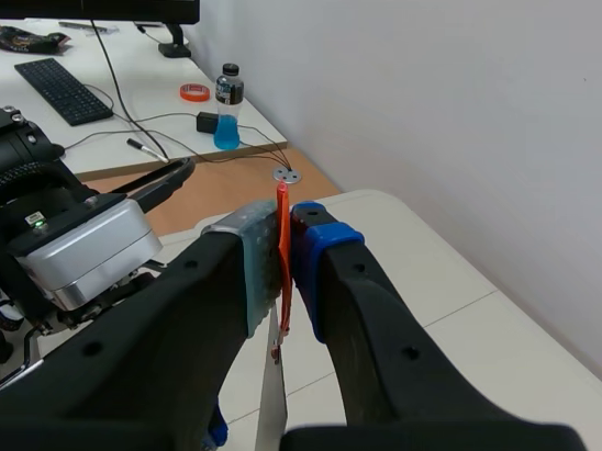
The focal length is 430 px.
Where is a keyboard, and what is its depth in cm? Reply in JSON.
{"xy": [67, 96], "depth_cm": 117.2}
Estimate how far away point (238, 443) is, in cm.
39.6
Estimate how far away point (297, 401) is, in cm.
43.9
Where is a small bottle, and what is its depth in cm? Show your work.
Pixel: (229, 85)
Endpoints: (228, 149), (230, 64)
Apparent size = sqrt((230 - 228)^2 + (149 - 64)^2) = 85 px
Actual size ≈ 22.4 cm
Distance = focal length * actual size / apparent size = 430 * 22.4 / 85 = 113.3 cm
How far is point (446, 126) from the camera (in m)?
0.784
